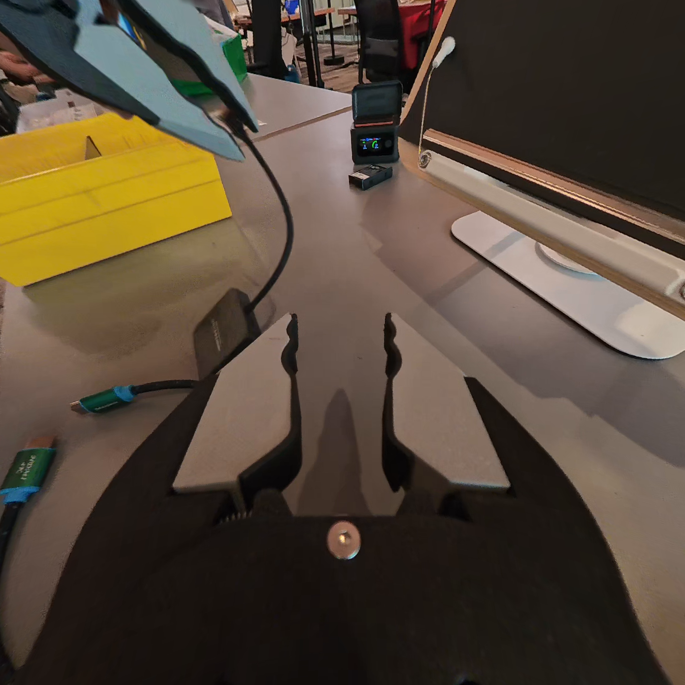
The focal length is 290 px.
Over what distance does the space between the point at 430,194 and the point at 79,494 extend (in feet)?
1.512

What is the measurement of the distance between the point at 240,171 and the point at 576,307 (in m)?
0.525

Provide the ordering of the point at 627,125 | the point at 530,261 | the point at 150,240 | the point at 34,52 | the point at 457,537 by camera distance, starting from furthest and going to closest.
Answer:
the point at 150,240 > the point at 530,261 > the point at 627,125 > the point at 34,52 > the point at 457,537

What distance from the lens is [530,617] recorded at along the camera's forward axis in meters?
0.042

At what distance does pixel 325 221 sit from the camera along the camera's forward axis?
370 millimetres

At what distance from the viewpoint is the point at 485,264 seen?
289mm

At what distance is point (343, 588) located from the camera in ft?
0.145

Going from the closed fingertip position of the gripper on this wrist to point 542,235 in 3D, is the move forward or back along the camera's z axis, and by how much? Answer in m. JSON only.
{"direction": "forward", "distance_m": 0.037}

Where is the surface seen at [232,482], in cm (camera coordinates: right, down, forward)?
(-2.4, 3.1, 6.2)

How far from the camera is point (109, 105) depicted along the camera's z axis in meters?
0.157

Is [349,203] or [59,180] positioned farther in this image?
[349,203]

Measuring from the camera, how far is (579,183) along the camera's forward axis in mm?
170

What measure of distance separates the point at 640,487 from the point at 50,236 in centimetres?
54.2

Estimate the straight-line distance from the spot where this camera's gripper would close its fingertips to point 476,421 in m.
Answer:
0.091

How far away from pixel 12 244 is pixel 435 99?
0.441 metres

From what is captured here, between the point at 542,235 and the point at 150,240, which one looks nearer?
the point at 542,235

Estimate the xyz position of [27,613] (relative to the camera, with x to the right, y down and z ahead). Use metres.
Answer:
(-0.167, 0.143, 0.152)

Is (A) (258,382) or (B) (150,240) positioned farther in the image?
(B) (150,240)

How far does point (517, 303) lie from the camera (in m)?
0.253

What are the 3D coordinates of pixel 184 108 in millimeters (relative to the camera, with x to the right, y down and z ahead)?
(-99, -146, 180)

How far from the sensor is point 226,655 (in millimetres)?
38

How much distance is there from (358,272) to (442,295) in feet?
0.292

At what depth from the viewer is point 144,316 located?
29.0cm

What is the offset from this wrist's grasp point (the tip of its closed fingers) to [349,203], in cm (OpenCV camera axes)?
(0.9, -17.6, 24.1)

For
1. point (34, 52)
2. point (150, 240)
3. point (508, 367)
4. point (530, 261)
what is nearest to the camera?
point (34, 52)

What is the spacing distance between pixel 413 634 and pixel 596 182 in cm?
22.7

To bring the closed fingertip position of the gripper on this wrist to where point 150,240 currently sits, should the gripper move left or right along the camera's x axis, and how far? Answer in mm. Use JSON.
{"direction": "left", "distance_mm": 243}
